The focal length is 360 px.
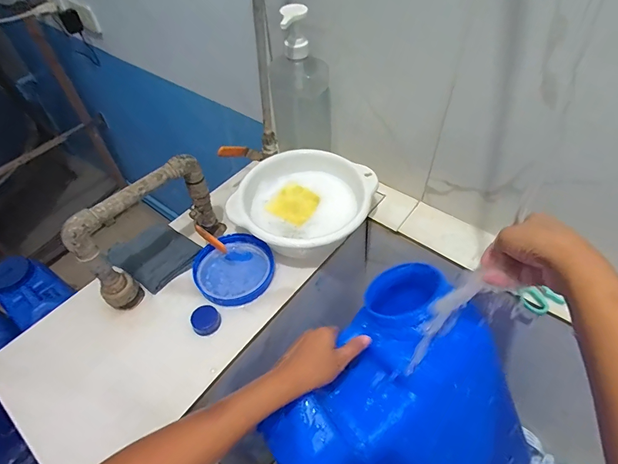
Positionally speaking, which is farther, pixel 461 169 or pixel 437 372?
pixel 461 169

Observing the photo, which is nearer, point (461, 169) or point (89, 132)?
point (461, 169)

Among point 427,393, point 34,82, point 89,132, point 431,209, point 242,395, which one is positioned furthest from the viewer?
point 34,82

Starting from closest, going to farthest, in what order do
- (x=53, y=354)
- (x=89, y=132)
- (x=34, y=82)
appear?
(x=53, y=354) < (x=89, y=132) < (x=34, y=82)

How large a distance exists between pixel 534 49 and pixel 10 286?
1433mm

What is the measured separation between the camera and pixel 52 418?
488mm

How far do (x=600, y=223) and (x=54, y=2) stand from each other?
62.08 inches

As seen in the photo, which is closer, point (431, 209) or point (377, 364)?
point (377, 364)

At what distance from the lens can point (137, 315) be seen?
534 millimetres

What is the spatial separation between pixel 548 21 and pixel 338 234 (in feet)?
1.106

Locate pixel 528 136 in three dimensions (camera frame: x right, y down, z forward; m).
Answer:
(0.284, -0.123, 0.471)

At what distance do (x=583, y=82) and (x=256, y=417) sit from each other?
1.671ft

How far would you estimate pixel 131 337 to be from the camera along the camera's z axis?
51.6 cm

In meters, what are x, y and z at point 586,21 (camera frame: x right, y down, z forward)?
(0.286, -0.217, 0.376)

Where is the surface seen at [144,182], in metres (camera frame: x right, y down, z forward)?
(-0.209, -0.063, 0.466)

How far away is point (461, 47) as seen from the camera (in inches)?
18.00

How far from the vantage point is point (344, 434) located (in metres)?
0.435

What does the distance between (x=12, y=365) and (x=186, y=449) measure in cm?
35.0

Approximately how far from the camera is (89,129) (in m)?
1.597

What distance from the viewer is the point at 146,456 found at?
1.050 ft

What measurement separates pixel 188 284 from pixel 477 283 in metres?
0.401

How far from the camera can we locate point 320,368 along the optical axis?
42.2 centimetres

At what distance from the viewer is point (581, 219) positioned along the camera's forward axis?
477 millimetres
